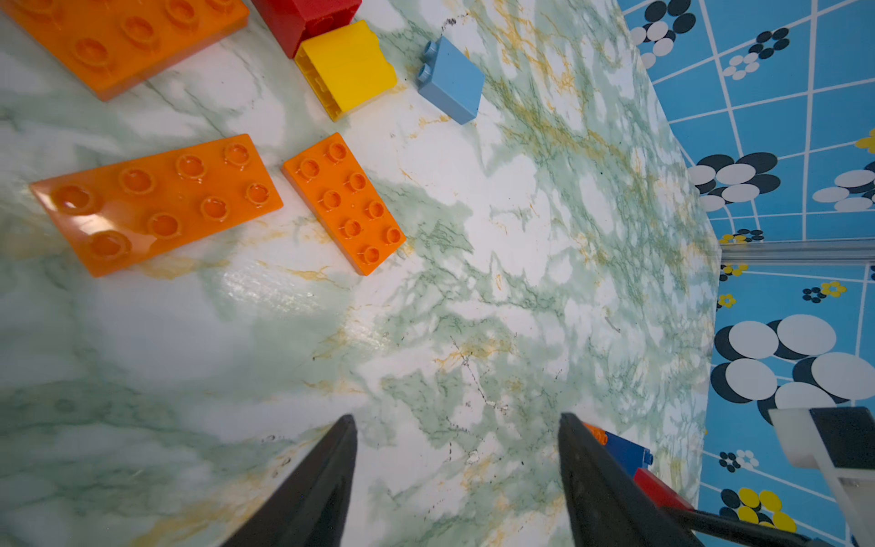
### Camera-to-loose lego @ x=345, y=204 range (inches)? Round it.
6

